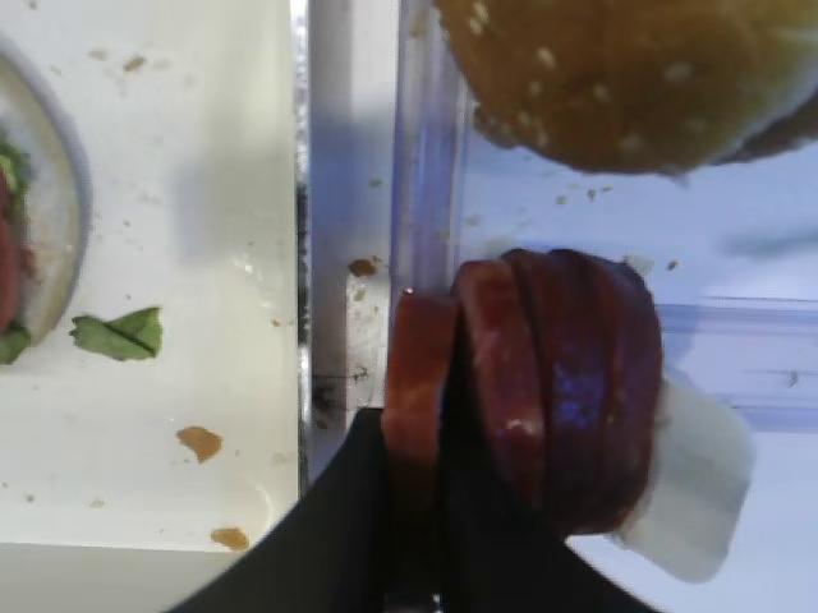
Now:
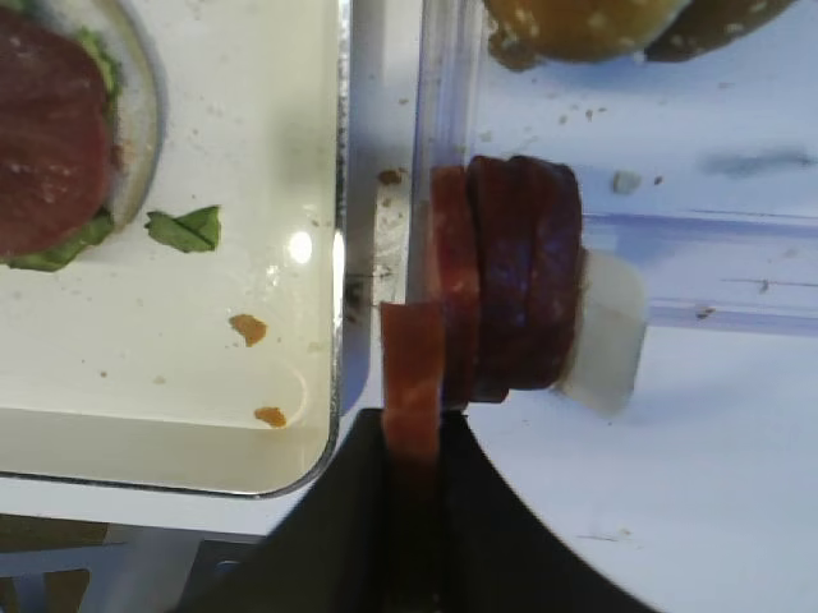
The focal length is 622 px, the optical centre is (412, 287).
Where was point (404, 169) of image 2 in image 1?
[379, 257]
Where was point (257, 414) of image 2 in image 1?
[214, 536]
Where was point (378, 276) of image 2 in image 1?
[352, 377]
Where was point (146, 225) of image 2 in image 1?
[71, 332]
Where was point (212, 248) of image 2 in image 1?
[153, 354]
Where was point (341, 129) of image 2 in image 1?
[304, 231]
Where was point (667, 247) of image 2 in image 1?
[683, 337]
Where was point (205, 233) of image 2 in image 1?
[143, 338]
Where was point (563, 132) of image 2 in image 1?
[561, 213]
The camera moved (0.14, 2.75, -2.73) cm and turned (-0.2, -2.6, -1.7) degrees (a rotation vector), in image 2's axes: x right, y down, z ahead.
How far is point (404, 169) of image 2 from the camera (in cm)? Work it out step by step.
In image 1: (379, 257)
Lens distortion: small
With the camera's turn undone = (379, 257) rotated by (0.2, 2.6, 1.7) degrees = (408, 254)
Disparity in y = 254 - 169 = 85 px
Pixels from centre = 254 - 287 = -33 px
Depth = (focal length * move down - pixels from centre * move ahead) / disparity = (622 * 2.75 - (-33) * (-2.73)) / 85 = (1710.5 - 90.09) / 85 = 1620.41 / 85 = 19.1 cm
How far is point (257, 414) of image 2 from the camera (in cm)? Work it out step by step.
In image 1: (214, 536)
Lens distortion: small
With the camera's turn undone = (214, 536) rotated by (0.2, 2.6, 1.7) degrees = (238, 525)
Disparity in y = 525 - 414 = 111 px
Pixels from centre = 525 - 287 = 238 px
Depth = (focal length * move down - pixels from centre * move ahead) / disparity = (622 * 2.75 - 238 * (-2.73)) / 111 = (1710.5 - (-649.74)) / 111 = 2360.24 / 111 = 21.3 cm
